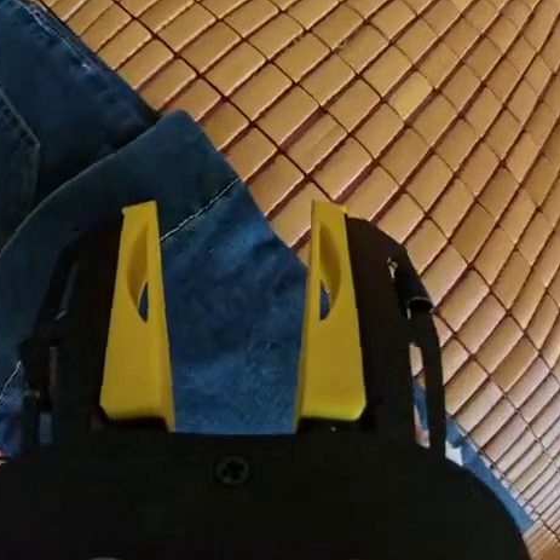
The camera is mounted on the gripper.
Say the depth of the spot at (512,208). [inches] 8.6 inches
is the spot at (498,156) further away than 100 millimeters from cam yep
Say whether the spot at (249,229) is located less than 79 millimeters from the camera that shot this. nope
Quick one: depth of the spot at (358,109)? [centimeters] 20.1 centimeters
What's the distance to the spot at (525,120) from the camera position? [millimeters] 214 millimeters
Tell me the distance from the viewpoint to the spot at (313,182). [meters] 0.201 meters
